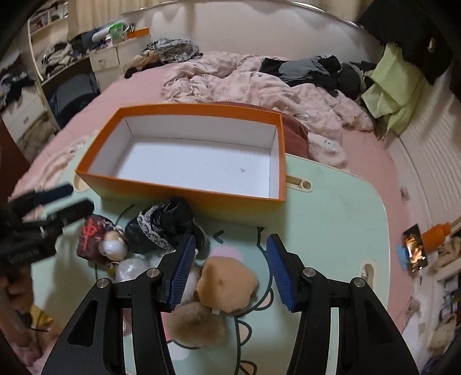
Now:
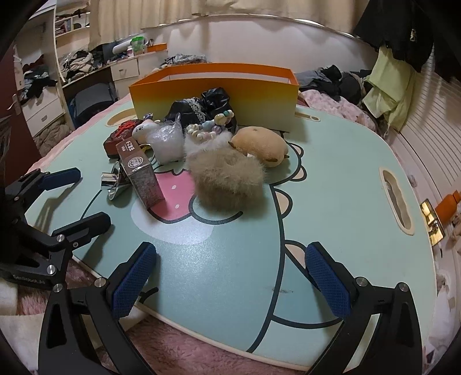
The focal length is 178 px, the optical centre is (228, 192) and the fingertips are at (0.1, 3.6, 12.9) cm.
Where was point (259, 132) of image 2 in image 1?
[225, 287]
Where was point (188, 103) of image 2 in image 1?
[144, 233]
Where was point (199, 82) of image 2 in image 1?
[158, 188]
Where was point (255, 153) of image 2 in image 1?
[218, 310]
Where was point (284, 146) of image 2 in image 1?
[253, 285]
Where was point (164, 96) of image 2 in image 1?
[125, 191]
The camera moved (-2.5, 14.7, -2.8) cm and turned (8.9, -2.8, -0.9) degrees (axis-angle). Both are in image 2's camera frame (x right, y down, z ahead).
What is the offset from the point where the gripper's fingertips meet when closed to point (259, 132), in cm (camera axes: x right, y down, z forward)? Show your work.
Match in image 1: (225, 287)
Lens distortion: significant, but it mostly cancels in the depth
Corrected for the turn = (225, 287) rotated by (-8.9, 2.8, 0.9) degrees = (232, 326)
Disparity in y = 326 − 132 = 194 px
Pixels from centre = 326 − 192 = 134 px
Depth = (focal length × move down − pixels from centre × move ahead) ÷ disparity = (178 × 14.7 − 134 × (-2.8)) ÷ 194 = (2616.6 − (-375.2)) ÷ 194 = 2991.8 ÷ 194 = 15.4 cm
Right of the camera ≈ 2.8 cm
Down from the camera ≈ -5.5 cm
Offset = (right, down, depth) − fingertips = (2.8, -5.5, 15.4) − (0.1, 3.6, 12.9) = (2.7, -9.1, 2.5) cm
Between the fingers? no
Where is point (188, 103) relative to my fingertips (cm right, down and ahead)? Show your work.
Match in image 1: (144, 233)
Lens distortion: too large to triangulate
Estimated depth ≈ 16.6 cm
Right of the camera ≈ -4.2 cm
Down from the camera ≈ -9.3 cm
Offset = (right, down, depth) − fingertips = (-4.2, -9.3, 16.6) − (0.1, 3.6, 12.9) = (-4.3, -12.9, 3.7) cm
Between the fingers? no
